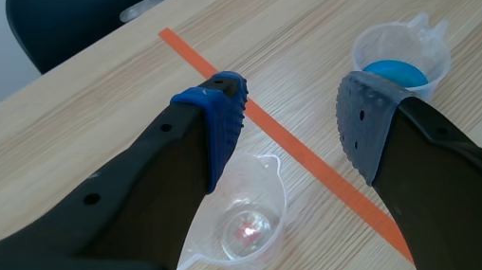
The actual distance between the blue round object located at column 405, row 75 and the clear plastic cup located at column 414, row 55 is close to 2.6 centimetres.
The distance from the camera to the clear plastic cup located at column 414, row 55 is 41.1 centimetres.
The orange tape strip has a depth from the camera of 36.0 centimetres.
